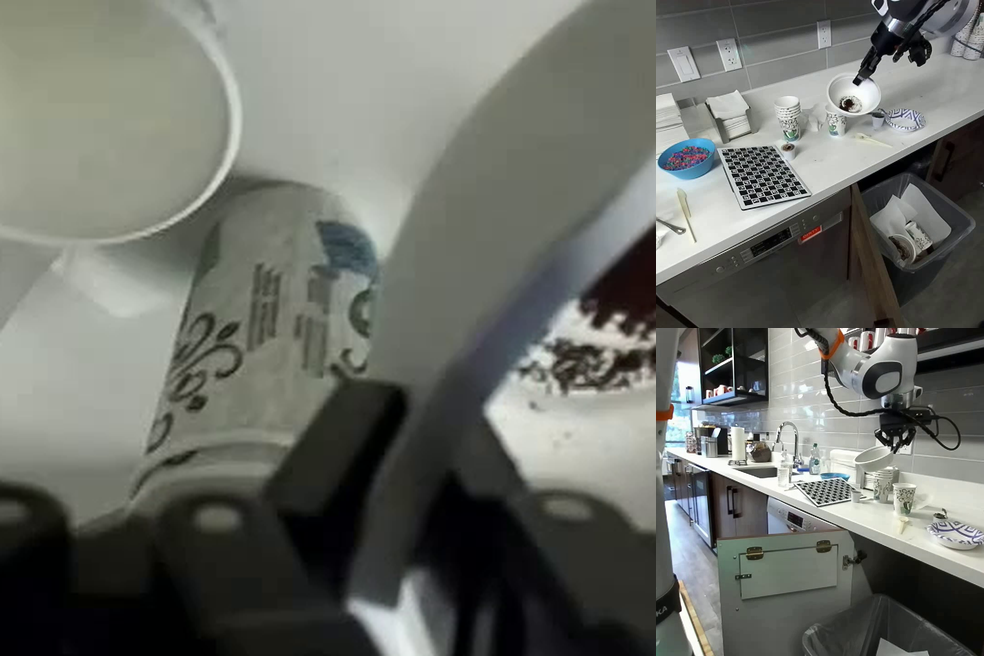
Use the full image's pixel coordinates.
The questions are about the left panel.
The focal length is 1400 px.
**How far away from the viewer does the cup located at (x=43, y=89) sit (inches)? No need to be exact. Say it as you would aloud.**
thirteen inches

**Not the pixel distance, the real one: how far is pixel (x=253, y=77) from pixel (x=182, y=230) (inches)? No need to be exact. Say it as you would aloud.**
three inches

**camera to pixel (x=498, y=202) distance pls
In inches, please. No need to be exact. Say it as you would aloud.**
six inches

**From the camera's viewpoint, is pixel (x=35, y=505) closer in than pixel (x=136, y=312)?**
yes

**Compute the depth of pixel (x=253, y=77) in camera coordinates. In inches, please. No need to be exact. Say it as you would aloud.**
seventeen inches

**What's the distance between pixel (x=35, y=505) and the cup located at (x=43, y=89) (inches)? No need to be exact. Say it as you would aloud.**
nine inches

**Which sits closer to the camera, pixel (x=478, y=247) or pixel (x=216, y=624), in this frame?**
pixel (x=216, y=624)

